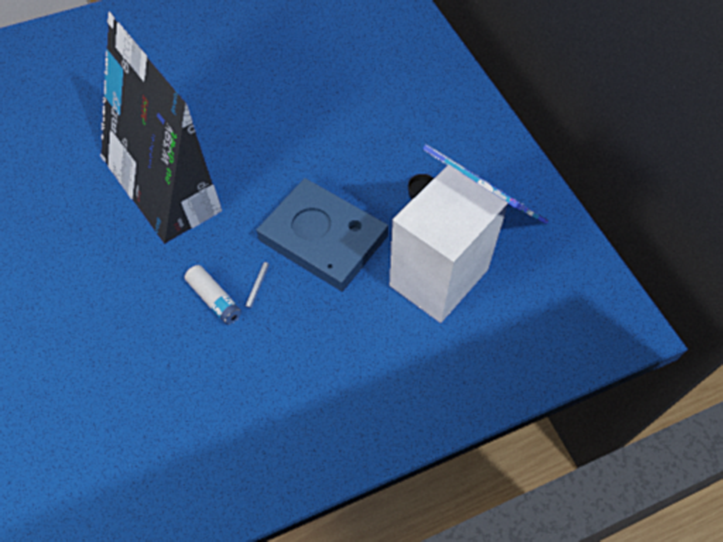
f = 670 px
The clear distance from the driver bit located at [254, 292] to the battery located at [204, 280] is 0.9cm.
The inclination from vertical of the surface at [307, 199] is 90 degrees.
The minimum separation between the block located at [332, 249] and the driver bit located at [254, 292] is 1.8cm.
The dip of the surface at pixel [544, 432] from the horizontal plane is 0 degrees.
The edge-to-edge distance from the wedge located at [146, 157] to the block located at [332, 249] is 6.0cm.
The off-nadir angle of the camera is 30 degrees.
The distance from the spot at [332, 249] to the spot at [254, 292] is 9.3cm.
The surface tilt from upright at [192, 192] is 0 degrees.
